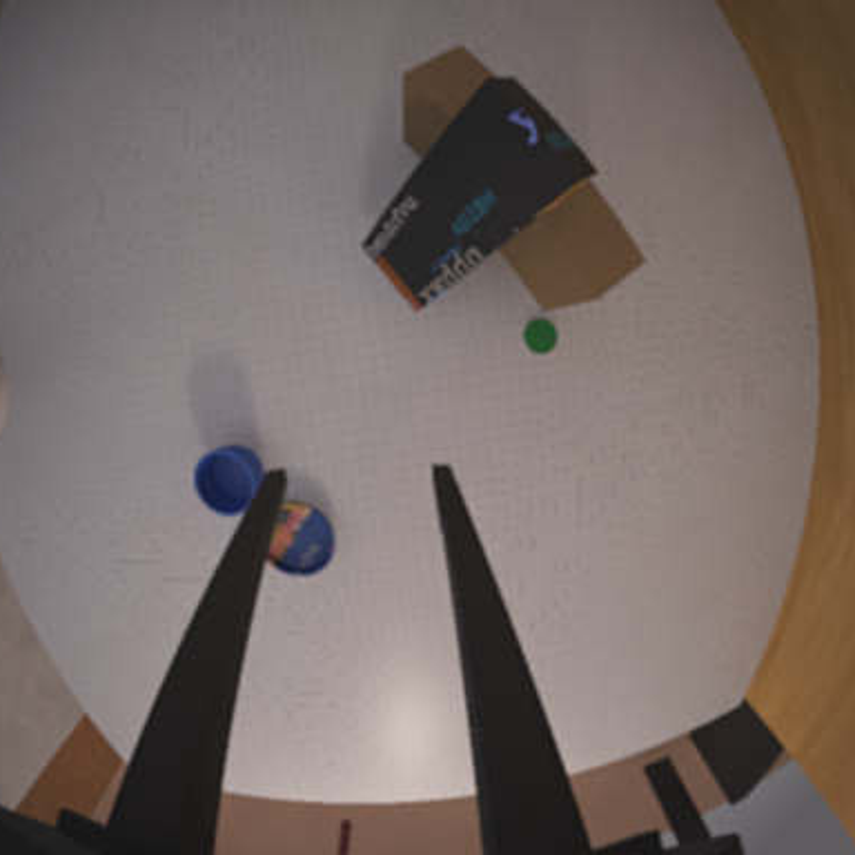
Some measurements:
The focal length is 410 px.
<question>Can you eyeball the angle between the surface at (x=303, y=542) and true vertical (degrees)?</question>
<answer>90</answer>
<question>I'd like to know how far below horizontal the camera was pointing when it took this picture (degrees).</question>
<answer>78</answer>
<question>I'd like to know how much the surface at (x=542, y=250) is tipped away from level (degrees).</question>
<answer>90</answer>
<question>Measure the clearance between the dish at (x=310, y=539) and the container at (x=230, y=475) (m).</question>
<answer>0.01</answer>
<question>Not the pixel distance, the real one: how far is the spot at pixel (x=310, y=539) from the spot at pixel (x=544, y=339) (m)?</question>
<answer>0.19</answer>
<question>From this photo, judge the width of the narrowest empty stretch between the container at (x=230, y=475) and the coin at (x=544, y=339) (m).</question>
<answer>0.17</answer>
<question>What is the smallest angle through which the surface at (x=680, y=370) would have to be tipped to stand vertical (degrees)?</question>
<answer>90</answer>
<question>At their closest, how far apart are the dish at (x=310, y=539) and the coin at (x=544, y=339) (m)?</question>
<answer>0.16</answer>
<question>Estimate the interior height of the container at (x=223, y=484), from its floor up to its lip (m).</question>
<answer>0.02</answer>
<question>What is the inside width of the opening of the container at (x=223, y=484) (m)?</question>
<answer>0.04</answer>
